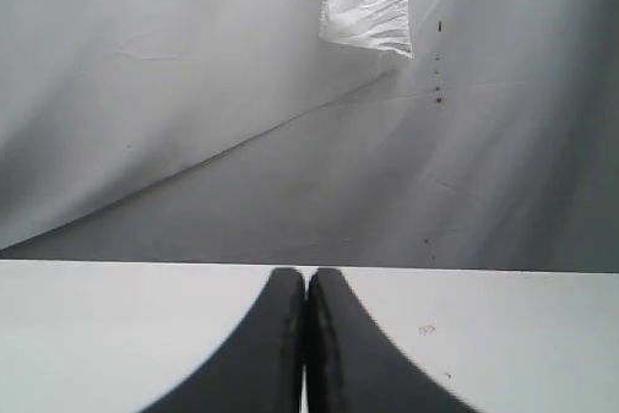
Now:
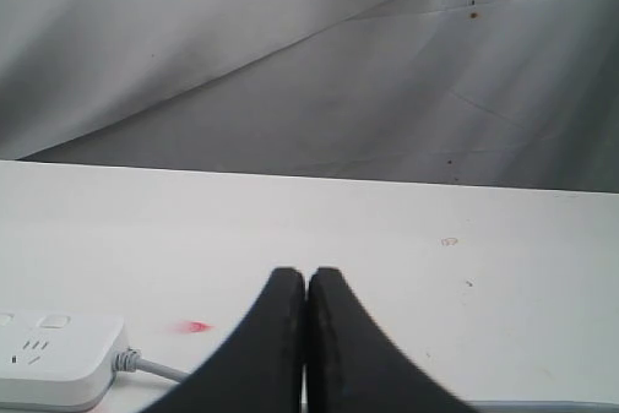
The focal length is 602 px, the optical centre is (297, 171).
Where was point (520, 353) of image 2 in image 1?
out of view
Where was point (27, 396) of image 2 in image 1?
out of view
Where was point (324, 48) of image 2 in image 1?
[297, 134]
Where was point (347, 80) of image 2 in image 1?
[321, 164]
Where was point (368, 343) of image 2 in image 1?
on the gripper
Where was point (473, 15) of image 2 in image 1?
[439, 100]
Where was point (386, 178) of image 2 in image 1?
[364, 259]
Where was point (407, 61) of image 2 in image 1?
[378, 145]
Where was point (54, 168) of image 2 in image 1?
[27, 266]
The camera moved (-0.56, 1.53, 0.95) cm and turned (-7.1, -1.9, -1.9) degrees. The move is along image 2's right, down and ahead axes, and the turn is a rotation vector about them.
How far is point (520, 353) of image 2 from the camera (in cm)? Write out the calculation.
In image 1: out of view, so can't triangulate
Depth ≈ 44.3 cm
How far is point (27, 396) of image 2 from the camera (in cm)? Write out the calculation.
In image 1: out of view, so can't triangulate
Depth ≈ 36.9 cm
